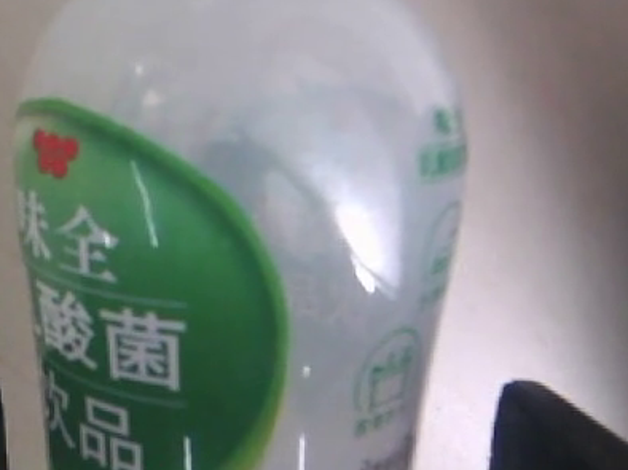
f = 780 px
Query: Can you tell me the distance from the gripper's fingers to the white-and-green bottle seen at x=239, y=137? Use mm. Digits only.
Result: 55
